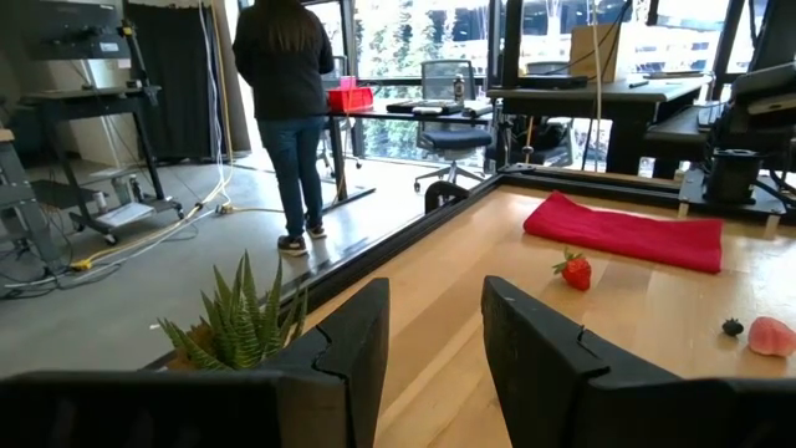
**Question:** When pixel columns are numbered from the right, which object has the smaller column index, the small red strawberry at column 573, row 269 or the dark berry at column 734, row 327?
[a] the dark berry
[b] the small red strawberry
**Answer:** [a] the dark berry

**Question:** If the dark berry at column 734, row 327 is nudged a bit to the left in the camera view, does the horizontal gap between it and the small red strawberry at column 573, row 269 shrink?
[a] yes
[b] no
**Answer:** [a] yes

